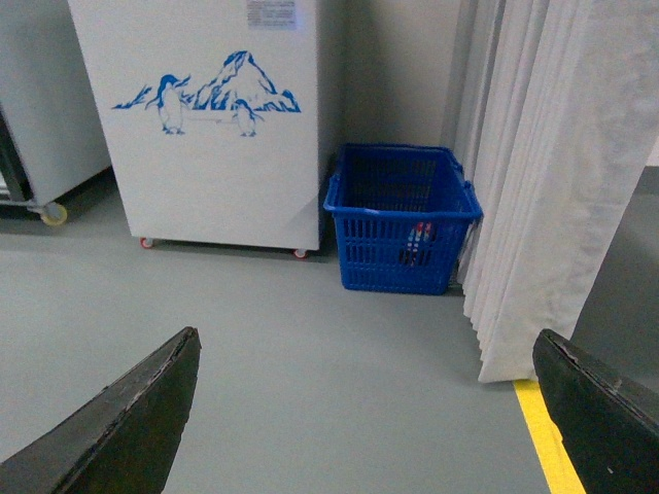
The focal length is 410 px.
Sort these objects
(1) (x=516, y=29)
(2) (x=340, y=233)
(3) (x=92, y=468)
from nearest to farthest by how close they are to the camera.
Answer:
(3) (x=92, y=468), (1) (x=516, y=29), (2) (x=340, y=233)

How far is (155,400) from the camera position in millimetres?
79

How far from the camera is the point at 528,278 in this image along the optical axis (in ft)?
2.058

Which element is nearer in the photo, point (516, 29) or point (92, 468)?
point (92, 468)

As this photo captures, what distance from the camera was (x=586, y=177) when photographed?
53.9cm

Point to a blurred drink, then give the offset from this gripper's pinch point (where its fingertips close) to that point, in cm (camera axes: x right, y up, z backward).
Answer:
[417, 242], offset (18.0, 4.3, -78.2)

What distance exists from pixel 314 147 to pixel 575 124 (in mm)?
504

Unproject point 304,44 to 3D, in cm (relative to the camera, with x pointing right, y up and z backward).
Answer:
(-4.8, 39.3, -77.2)

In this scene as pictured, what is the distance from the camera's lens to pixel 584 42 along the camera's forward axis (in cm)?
46.3

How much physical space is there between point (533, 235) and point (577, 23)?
0.269 m

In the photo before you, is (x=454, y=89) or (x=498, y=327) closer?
(x=498, y=327)

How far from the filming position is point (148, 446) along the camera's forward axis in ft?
0.257

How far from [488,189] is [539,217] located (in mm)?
217

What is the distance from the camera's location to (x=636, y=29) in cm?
45.2

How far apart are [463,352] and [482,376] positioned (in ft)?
0.337

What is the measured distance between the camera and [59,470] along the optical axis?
6.0 centimetres

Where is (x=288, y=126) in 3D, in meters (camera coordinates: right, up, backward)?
(-0.086, 0.263, -0.854)

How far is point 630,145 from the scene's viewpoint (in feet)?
1.676
